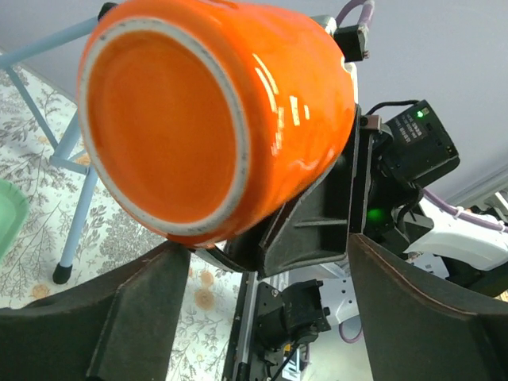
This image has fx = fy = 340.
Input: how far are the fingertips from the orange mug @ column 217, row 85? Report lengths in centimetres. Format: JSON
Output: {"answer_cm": 7.6}
